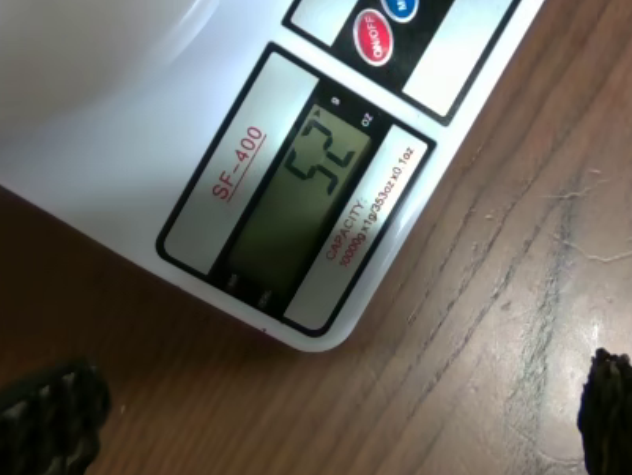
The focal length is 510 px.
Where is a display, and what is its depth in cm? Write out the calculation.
Position in the image: (284, 232)
Opposite edges: (256, 283), (342, 122)
Span in the image = sqrt((342 - 256)^2 + (283 - 122)^2) = 183 px
Real span ≈ 5.3 cm
Depth = focal length * real span / span in the image = 510 * 5.3 / 183 = 14.8 cm
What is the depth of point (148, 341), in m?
0.17
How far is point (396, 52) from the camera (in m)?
0.15
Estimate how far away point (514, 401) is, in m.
0.17
